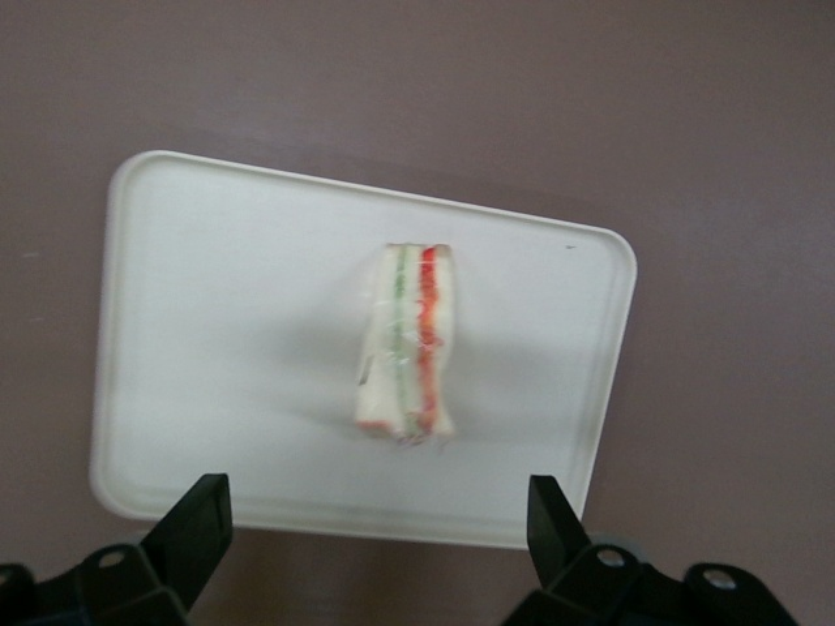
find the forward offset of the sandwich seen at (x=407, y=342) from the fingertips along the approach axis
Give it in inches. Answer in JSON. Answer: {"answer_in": 7.7}
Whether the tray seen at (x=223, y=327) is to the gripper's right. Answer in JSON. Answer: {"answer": false}
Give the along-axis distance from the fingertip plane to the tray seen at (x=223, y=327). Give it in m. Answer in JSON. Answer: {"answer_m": 0.207}
